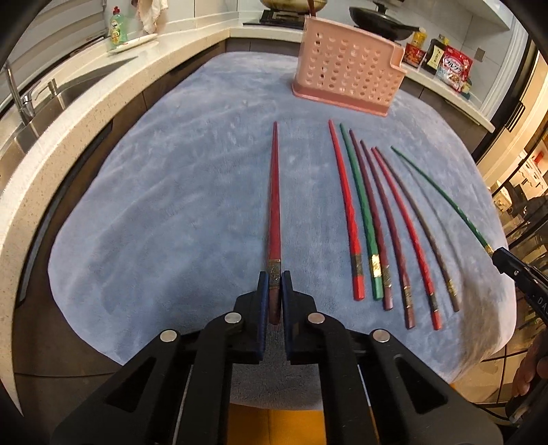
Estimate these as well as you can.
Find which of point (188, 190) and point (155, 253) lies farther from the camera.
point (188, 190)

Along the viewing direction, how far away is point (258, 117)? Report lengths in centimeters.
about 25.8cm

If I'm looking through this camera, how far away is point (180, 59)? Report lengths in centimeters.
about 33.3cm

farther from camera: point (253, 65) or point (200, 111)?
point (253, 65)

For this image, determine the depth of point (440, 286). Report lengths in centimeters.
about 16.8cm

